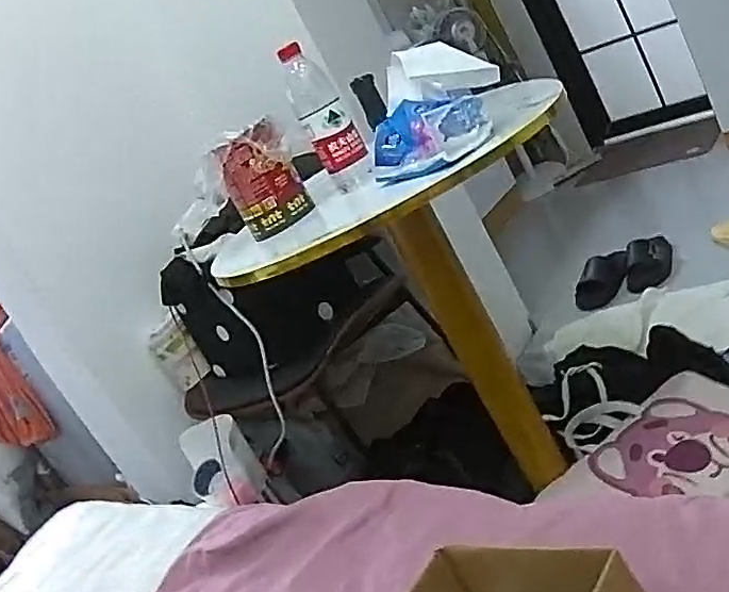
nearer the camera? the spot at (577, 253) or the spot at (152, 575)
(a) the spot at (152, 575)
(b) the spot at (577, 253)
Answer:
a
nearer the camera? the spot at (43, 3) or the spot at (600, 228)
(a) the spot at (43, 3)
(b) the spot at (600, 228)
Answer:
a
nearer the camera? the spot at (615, 28) or the spot at (600, 329)
(a) the spot at (615, 28)
(b) the spot at (600, 329)
Answer:
b
Quick one: depth of the spot at (25, 447)?
(a) 2.41m
(b) 1.13m
Answer:
a
So how far is the spot at (600, 329) from the spot at (25, 447)?
(a) 7.23m
(b) 14.39m
(c) 1.83m
(d) 3.64m
Answer:
c
